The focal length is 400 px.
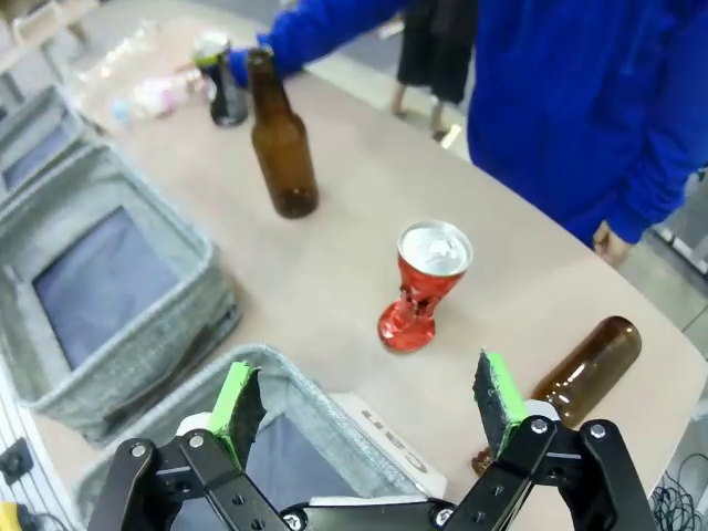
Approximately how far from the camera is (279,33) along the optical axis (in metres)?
0.491

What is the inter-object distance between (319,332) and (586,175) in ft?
1.247

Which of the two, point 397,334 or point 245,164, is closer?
point 397,334

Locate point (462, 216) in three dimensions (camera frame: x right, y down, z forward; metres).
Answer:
(0.120, -0.063, 0.434)

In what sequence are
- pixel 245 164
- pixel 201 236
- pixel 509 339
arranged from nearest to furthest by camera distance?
pixel 201 236 < pixel 509 339 < pixel 245 164

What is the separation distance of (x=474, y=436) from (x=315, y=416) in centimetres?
13.8

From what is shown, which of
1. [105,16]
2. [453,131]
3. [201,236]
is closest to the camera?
[201,236]

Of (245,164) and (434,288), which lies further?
(245,164)

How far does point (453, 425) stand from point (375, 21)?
0.490 m

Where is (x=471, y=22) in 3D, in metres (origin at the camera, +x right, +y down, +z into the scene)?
(0.405, -0.869, 1.168)

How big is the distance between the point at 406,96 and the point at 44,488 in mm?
1845

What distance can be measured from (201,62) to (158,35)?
44.9 centimetres

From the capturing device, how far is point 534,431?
9.3cm

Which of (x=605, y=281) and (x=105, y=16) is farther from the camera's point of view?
(x=105, y=16)

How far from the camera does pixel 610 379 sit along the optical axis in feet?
0.986

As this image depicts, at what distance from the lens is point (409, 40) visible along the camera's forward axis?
138.5 centimetres

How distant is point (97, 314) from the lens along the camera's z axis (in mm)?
386

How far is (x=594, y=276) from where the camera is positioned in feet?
1.275

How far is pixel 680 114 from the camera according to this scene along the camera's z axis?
294mm

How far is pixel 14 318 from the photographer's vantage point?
32.8 cm

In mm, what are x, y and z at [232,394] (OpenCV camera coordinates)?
(-37, 37, 116)

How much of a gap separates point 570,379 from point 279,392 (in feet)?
0.815

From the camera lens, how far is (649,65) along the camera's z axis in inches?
11.49
